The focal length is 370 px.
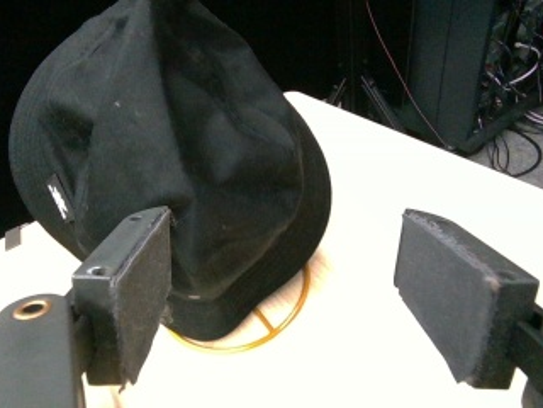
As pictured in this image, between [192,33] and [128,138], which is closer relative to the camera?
[128,138]

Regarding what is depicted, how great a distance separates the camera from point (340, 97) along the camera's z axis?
153.5 cm

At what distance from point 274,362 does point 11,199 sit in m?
1.048

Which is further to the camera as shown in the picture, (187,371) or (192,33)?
(187,371)

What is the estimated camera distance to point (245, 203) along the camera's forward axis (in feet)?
0.649

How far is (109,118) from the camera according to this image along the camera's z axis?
173mm

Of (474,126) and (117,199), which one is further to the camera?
(474,126)

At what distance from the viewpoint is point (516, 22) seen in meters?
1.390

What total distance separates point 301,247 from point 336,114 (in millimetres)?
330

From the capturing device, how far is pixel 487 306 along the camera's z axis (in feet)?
0.228

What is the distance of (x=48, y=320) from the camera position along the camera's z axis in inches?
2.28

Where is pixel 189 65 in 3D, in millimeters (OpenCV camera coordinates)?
(-48, -80, 210)

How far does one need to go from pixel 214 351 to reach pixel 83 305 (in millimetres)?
284

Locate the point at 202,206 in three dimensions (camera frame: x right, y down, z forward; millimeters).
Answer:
(-33, 1, 176)

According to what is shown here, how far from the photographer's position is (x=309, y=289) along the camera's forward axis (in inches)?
14.03

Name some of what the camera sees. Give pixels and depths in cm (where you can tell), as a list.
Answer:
- thin yellow ring (274, 327)
- small white label (60, 201): 22.8 cm

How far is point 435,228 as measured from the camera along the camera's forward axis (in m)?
0.088

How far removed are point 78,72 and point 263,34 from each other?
3.906ft
